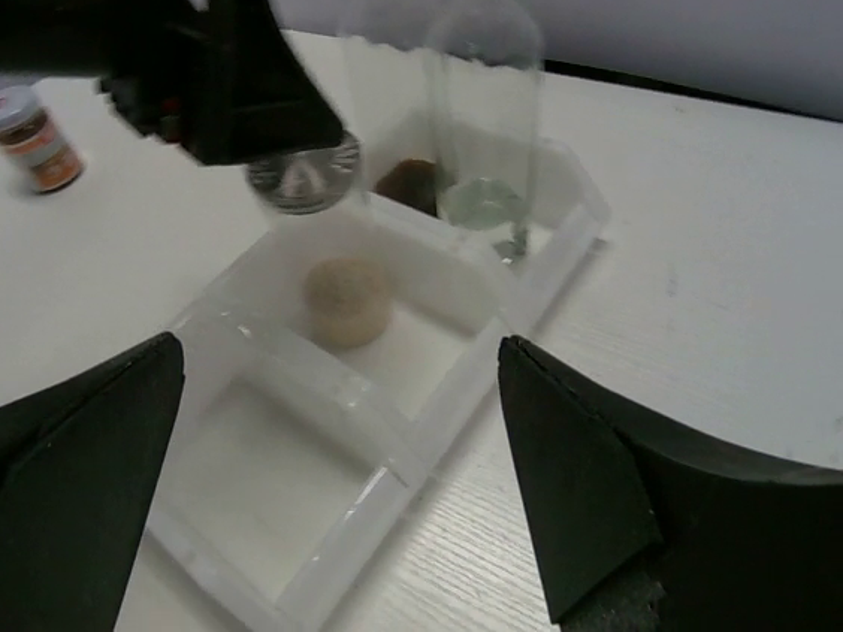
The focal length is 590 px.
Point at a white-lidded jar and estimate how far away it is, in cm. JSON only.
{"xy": [30, 141], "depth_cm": 58.1}
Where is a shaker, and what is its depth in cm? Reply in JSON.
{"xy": [313, 175], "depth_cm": 32.7}
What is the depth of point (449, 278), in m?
0.395
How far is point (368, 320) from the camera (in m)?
0.424
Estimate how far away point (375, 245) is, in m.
0.427
